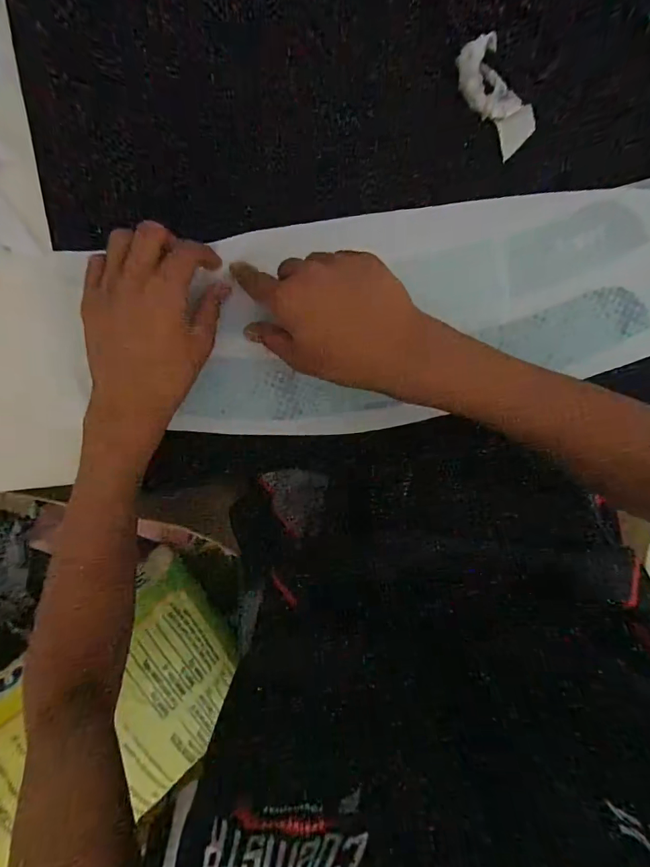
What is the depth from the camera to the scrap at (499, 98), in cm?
31.8
